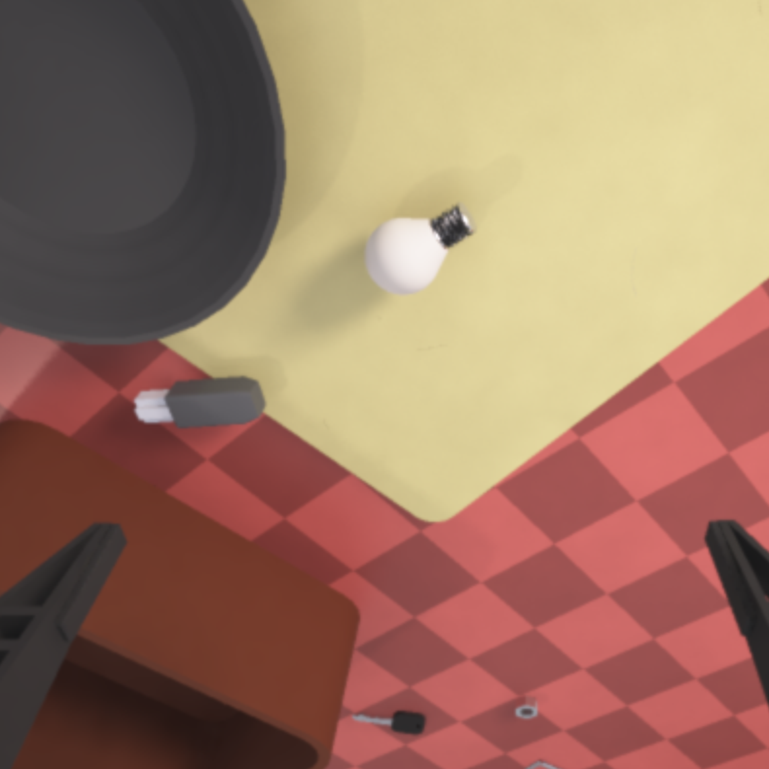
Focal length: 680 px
How much further along its pointing direction must the tool tip go to reach the level of the bin at (x=152, y=610), in meters?
=> about 0.093 metres
Find the left/right offset of the key at (x=398, y=721) relative to the tips of the gripper. (Unit: meters)
=> 0.038 metres left
Looking at the image, does the plug at (x=203, y=402) sit to the right of the end effector?
=> no
Looking at the image, how far left or right of the fingertips is the nut at (x=526, y=707), in meters?
=> 0.042 metres right
Which one are the fingertips closer to: the plate at (x=65, y=131) or the bulb at (x=415, y=248)?
=> the bulb
